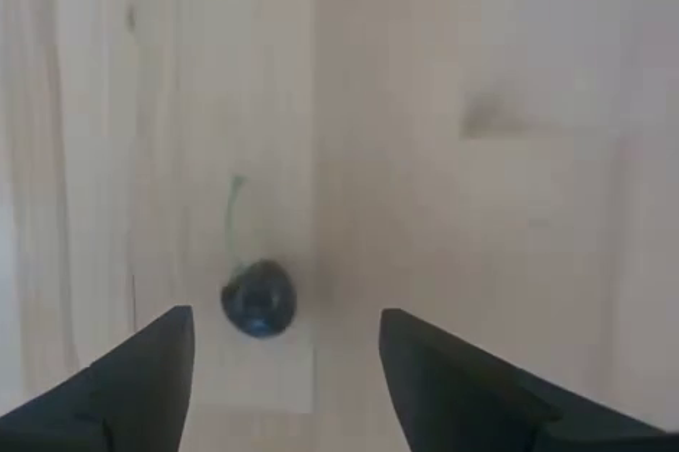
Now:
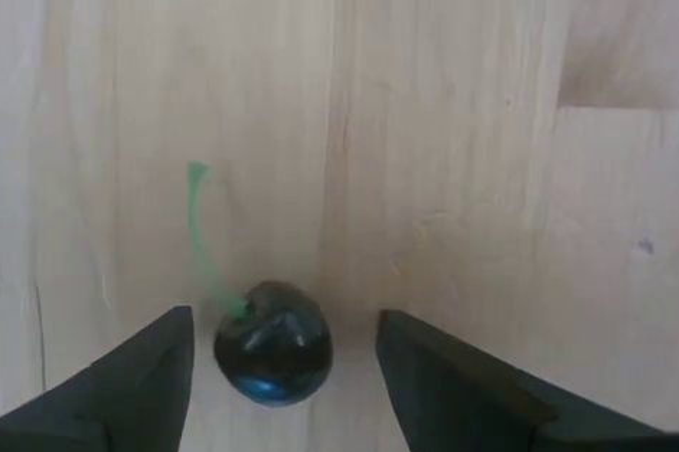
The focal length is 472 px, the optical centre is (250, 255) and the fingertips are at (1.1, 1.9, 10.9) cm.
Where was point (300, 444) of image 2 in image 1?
[308, 374]
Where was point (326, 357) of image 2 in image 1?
[293, 304]
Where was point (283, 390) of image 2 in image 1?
[269, 327]
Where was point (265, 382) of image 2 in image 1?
[259, 319]
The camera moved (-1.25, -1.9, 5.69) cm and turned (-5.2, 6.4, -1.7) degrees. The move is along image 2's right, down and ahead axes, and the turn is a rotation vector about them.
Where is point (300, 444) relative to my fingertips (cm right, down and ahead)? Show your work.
Match in image 1: (308, 374)
Lens distortion: small
Without the rotation = (308, 374) rotated by (5.2, -6.4, 1.7) degrees = (252, 329)
Shift in y = 329 − 444 = -115 px
Pixels from centre = 329 − 255 = 74 px
Depth = (focal length × move down − pixels from centre × move ahead) ÷ shift = (472 × (-1.9) − 74 × 5.69) ÷ (-115) = (-896.8 − 421.06) ÷ (-115) = -1317.86 ÷ (-115) = 11.5 cm
Right of the camera = (x − centre x) × depth ÷ focal length = (300 − 250) × 11.5 ÷ 472 = 1.2 cm
Down from the camera = (y − centre y) × depth ÷ focal length = (444 − 255) × 11.5 ÷ 472 = 4.6 cm
From the fingertips = (right, down, depth) − fingertips = (1.2, 4.6, 11.5) − (1.1, 1.9, 10.9) = (0.1, 2.7, 0.6) cm
If I closed now, would that point be between the fingertips? no
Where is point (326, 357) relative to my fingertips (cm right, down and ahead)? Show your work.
Match in image 1: (293, 304)
Lens distortion: small
Without the rotation = (293, 304) rotated by (5.2, -6.4, 1.7) degrees = (239, 261)
Shift in y = 261 − 357 = -96 px
Pixels from centre = 261 − 255 = 6 px
Depth = (focal length × move down − pixels from centre × move ahead) ÷ shift = (472 × (-1.9) − 6 × 5.69) ÷ (-96) = (-896.8 − 34.14) ÷ (-96) = -930.94 ÷ (-96) = 9.7 cm
Right of the camera = (x − centre x) × depth ÷ focal length = (326 − 250) × 9.7 ÷ 472 = 1.6 cm
Down from the camera = (y − centre y) × depth ÷ focal length = (357 − 255) × 9.7 ÷ 472 = 2.1 cm
From the fingertips = (right, down, depth) − fingertips = (1.6, 2.1, 9.7) − (1.1, 1.9, 10.9) = (0.5, 0.2, -1.2) cm
If I closed now, would that point be between the fingertips? yes
